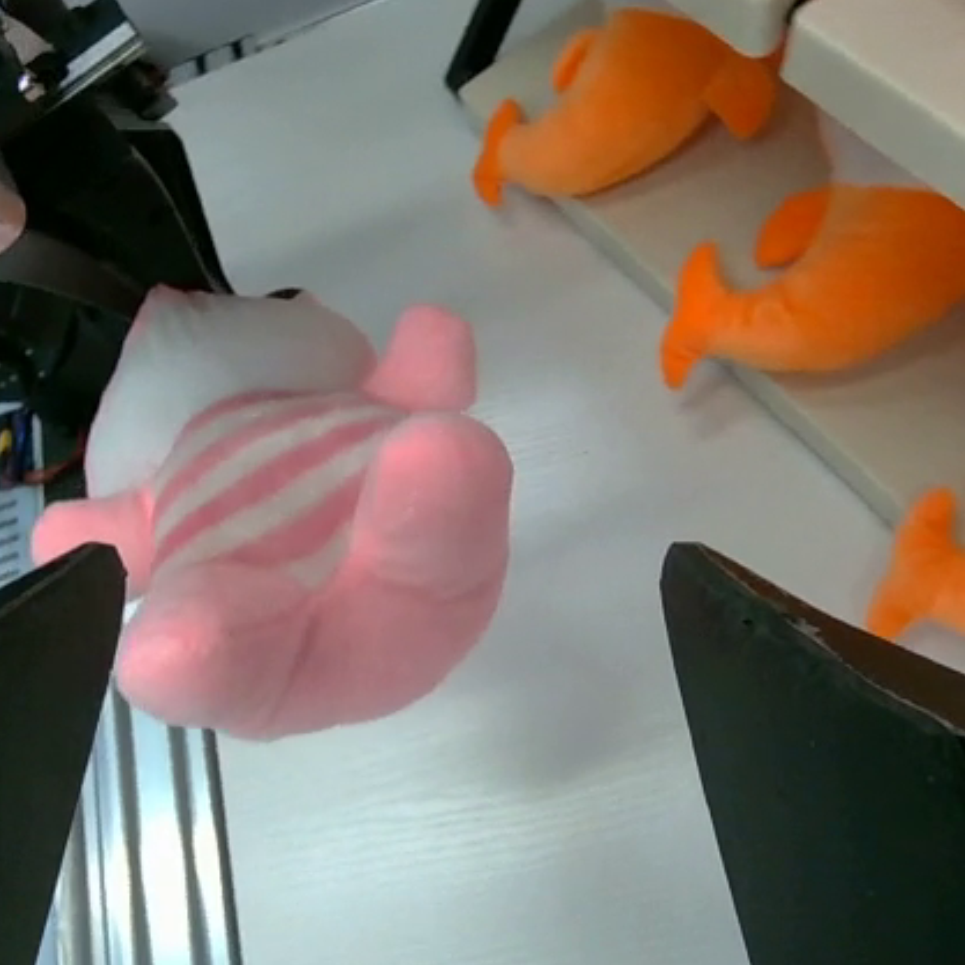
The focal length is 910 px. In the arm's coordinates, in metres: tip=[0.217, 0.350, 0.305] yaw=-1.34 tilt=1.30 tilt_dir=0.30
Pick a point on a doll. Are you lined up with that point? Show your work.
Doll: at (299, 501)
Going straight down, the gripper lands at: (470, 648)
Error right in the picture ≈ -0.038 m
Error up in the picture ≈ 0.032 m
Picture right, in the arm's axes = (cos(yaw), sin(yaw)) = (cos(-1.34), sin(-1.34)) = (0.229, -0.973)
Picture up, in the arm's axes = (-sin(yaw), cos(yaw)) = (0.973, 0.229)
Move = error right · picture right + error up · picture up = -0.038 · (0.229, -0.973) + 0.032 · (0.973, 0.229) = (0.022, 0.044) m
Goal = tip + move = (0.217, 0.350) + (0.022, 0.044) = (0.239, 0.394) m
Length of the move = √(0.022² + 0.044²) = 0.049 m
Lined up (within 0.02 m)? 0.049 ≥ 0.02, so no
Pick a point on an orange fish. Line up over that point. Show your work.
Orange fish: at (642, 79)
Going straight down, the gripper lands at: (470, 648)
Error right in the picture ≈ 0.067 m
Error up in the picture ≈ 0.284 m
Picture right, in the arm's axes = (cos(yaw), sin(yaw)) = (cos(-1.34), sin(-1.34)) = (0.229, -0.973)
Picture up, in the arm's axes = (-sin(yaw), cos(yaw)) = (0.973, 0.229)
Move = error right · picture right + error up · picture up = 0.067 · (0.229, -0.973) + 0.284 · (0.973, 0.229) = (0.292, 0.000) m
Goal = tip + move = (0.217, 0.350) + (0.292, 0.000) = (0.509, 0.350) m
Length of the move = √(0.292² + 0.000²) = 0.292 m
Lined up to begin with (within 0.02 m)? 0.292 ≥ 0.02, so no
